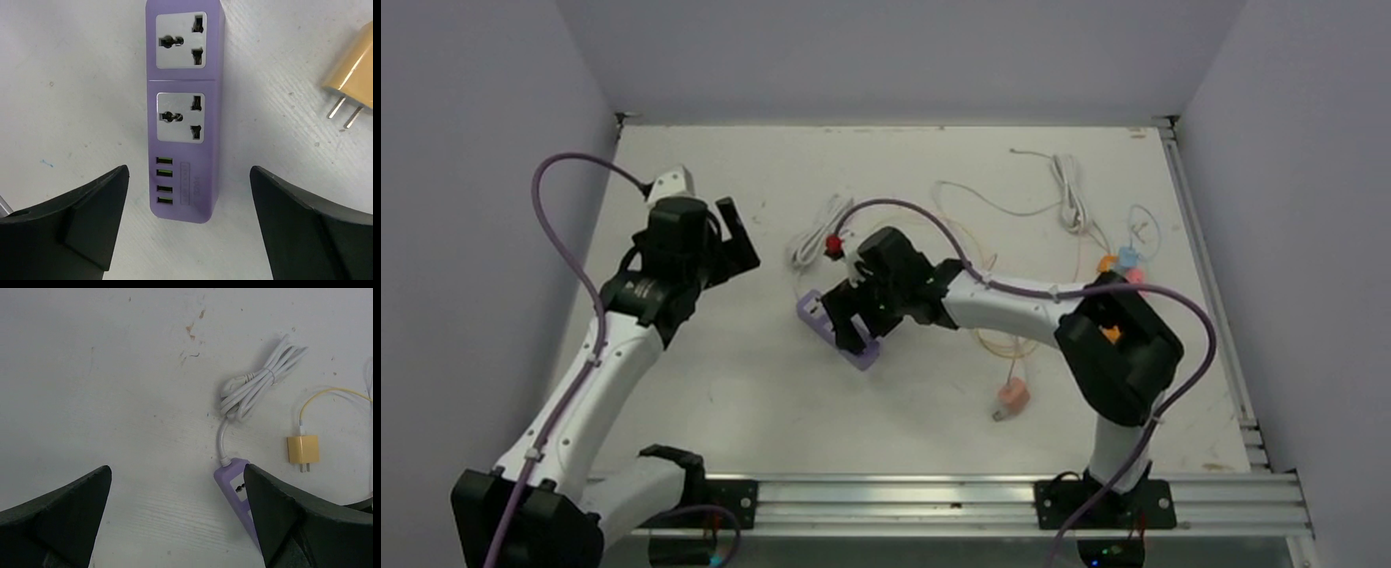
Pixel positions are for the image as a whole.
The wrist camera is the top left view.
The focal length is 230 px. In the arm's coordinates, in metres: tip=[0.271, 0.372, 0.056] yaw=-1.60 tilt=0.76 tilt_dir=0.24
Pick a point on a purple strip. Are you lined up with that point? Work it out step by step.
Purple strip: at (181, 88)
Spot straight below the gripper: (193, 166)
Error right in the image ≈ -0.008 m
Error up in the image ≈ 0.054 m
Image right, in the arm's axes = (cos(yaw), sin(yaw)) = (cos(-1.60), sin(-1.60)) = (-0.029, -1.000)
Image up, in the arm's axes = (-sin(yaw), cos(yaw)) = (1.000, -0.029)
Move = error right · image right + error up · image up = -0.008 · (-0.029, -1.000) + 0.054 · (1.000, -0.029) = (0.054, 0.006) m
New position = tip + move = (0.271, 0.372) + (0.054, 0.006) = (0.325, 0.378) m
Length of the move = √(0.054² + 0.006²) = 0.054 m
Lined up (within 0.02 m)? 0.054 ≥ 0.02, so no
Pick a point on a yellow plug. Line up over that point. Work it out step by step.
Yellow plug: at (352, 75)
Spot straight below the gripper: (193, 166)
Error right in the image ≈ 0.093 m
Error up in the image ≈ 0.060 m
Image right, in the arm's axes = (cos(yaw), sin(yaw)) = (cos(-1.60), sin(-1.60)) = (-0.029, -1.000)
Image up, in the arm's axes = (-sin(yaw), cos(yaw)) = (1.000, -0.029)
Move = error right · image right + error up · image up = 0.093 · (-0.029, -1.000) + 0.060 · (1.000, -0.029) = (0.057, -0.095) m
New position = tip + move = (0.271, 0.372) + (0.057, -0.095) = (0.328, 0.277) m
Length of the move = √(0.057² + (-0.095)²) = 0.111 m
Lined up before moving (within 0.02 m)? 0.111 ≥ 0.02, so no
